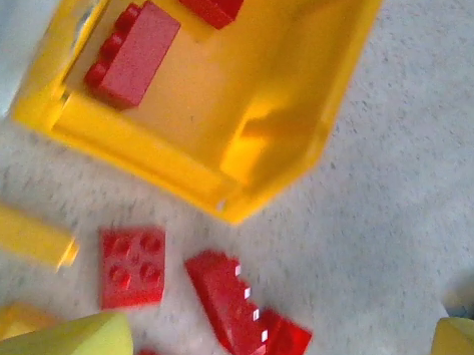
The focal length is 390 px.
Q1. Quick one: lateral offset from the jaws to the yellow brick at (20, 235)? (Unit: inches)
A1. left by 4.4 inches

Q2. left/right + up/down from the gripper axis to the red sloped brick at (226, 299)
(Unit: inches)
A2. left by 1.2 inches, down by 3.2 inches

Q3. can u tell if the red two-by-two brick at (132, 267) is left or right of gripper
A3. left

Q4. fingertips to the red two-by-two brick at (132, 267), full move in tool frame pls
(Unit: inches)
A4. left by 3.1 inches, down by 2.1 inches, forward by 3.7 inches

